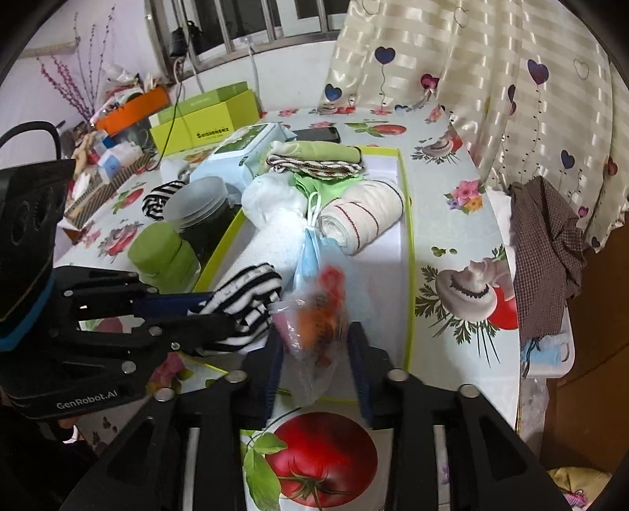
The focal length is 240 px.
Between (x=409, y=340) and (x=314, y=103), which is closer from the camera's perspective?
(x=409, y=340)

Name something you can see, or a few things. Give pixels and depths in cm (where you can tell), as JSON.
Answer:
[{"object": "curtain", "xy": [472, 59]}, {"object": "cream roll", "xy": [365, 216], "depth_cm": 17.9}, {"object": "clear plastic bag", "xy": [319, 326]}]

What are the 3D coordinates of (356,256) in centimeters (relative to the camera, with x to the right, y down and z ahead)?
(3.6, -1.0, 20.4)

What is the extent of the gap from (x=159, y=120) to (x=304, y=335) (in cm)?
66.0

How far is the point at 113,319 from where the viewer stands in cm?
20.0

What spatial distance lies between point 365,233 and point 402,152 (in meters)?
0.236

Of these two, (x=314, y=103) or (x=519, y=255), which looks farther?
(x=314, y=103)

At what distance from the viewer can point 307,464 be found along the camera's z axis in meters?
0.112

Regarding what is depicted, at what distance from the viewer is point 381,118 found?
45.3 centimetres

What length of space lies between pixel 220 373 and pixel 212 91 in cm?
53.4

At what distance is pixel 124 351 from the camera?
81 millimetres

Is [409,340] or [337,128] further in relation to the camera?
[337,128]

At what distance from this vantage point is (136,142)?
56.4 cm

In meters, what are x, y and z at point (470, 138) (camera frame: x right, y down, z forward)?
(0.389, -0.321, 0.443)

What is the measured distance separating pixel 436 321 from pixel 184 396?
0.546 feet

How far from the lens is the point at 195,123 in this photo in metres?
0.450

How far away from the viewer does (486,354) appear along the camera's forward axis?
0.438ft

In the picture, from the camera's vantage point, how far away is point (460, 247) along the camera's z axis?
0.644 feet
